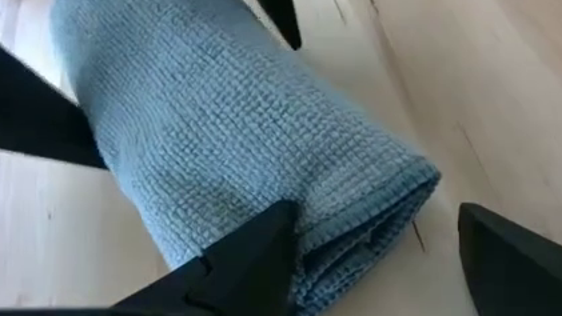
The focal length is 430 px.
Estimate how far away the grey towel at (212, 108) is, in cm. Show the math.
Actual size ≈ 6.1 cm
Edges: (131, 199), (274, 39)
Size in the image = √((274 - 131)² + (199 - 39)²) = 215 px
Distance = focal length × actual size / size in the image = 430 × 6.1 / 215 = 12.2 cm
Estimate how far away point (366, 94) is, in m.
0.140
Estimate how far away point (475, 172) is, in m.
0.116
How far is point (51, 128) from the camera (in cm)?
13.0
